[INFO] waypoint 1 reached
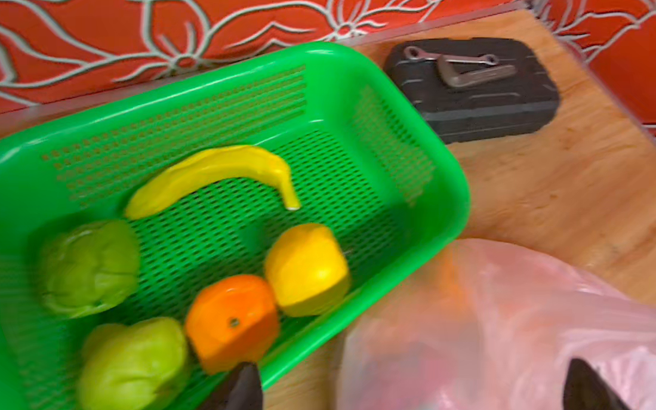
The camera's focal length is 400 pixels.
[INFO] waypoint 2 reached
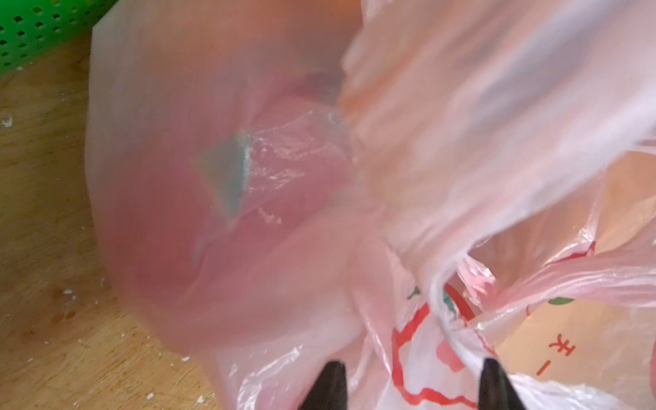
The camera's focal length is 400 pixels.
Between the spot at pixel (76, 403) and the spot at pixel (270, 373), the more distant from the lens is the spot at pixel (76, 403).
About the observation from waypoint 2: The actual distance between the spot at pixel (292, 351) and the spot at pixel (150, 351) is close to 4.5 in.
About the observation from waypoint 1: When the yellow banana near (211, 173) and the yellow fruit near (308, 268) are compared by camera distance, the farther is the yellow banana.
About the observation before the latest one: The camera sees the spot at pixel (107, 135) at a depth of 15.7 in.
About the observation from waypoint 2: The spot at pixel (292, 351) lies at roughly 6.0 in from the camera.
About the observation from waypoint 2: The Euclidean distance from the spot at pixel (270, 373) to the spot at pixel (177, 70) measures 4.4 in.
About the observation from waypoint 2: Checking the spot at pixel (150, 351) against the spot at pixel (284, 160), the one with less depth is the spot at pixel (284, 160).
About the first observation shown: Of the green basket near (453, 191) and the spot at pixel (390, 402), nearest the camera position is the spot at pixel (390, 402).
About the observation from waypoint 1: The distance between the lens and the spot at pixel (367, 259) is 17.5 in.
